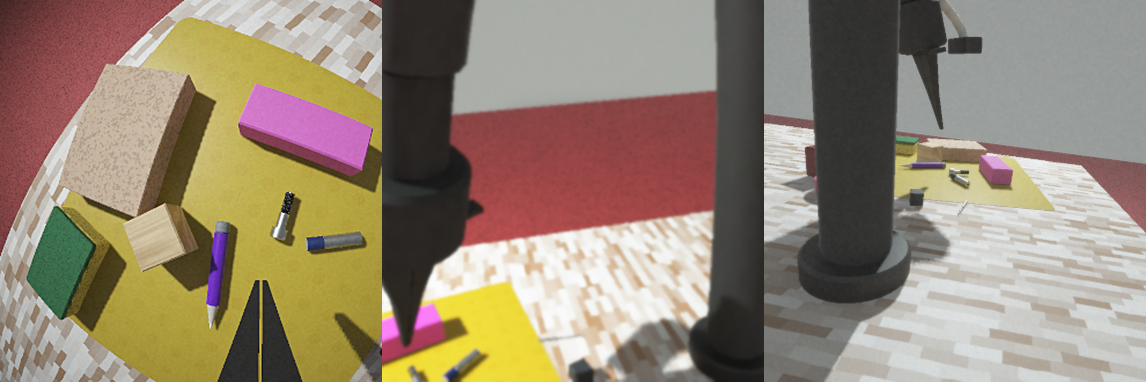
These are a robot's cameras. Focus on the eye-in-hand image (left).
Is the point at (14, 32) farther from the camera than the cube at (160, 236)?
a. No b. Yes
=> b
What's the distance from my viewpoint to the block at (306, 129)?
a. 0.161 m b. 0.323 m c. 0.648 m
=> a
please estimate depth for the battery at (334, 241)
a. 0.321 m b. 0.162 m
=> b
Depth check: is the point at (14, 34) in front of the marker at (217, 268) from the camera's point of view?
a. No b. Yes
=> a
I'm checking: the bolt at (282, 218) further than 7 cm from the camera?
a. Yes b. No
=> a
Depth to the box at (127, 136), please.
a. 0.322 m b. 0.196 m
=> b
